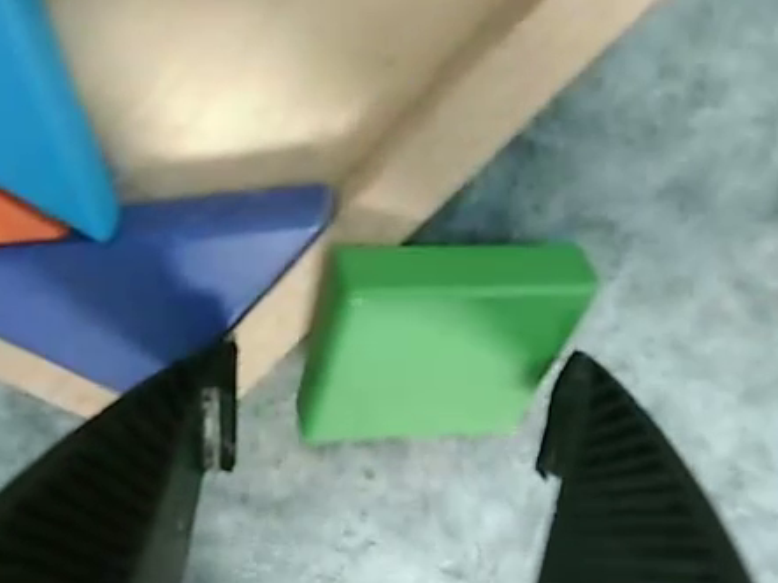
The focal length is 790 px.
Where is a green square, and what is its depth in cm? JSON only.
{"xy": [436, 341], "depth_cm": 10.5}
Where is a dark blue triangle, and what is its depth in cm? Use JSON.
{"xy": [116, 309], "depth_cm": 11.3}
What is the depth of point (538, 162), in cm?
10.5
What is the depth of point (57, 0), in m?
0.095
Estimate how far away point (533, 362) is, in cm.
11.1
